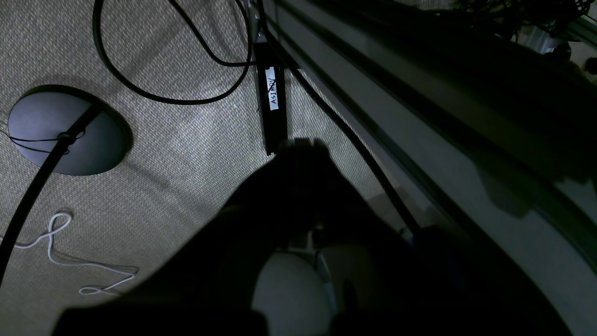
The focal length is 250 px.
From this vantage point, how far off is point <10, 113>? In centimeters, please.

33.1 cm

